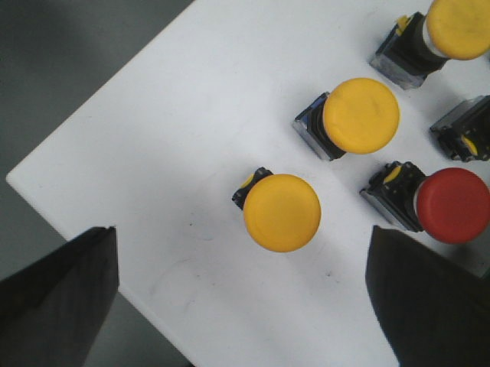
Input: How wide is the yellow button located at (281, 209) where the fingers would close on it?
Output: The span of the yellow button located at (281, 209) from edge to edge is 3.8 cm.
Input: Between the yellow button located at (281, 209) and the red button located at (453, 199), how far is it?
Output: In the real scene, the red button located at (453, 199) and the yellow button located at (281, 209) are separated by 8.7 cm, point to point.
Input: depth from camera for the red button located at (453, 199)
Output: Along the camera's viewing axis, the red button located at (453, 199) is 18.9 cm out.
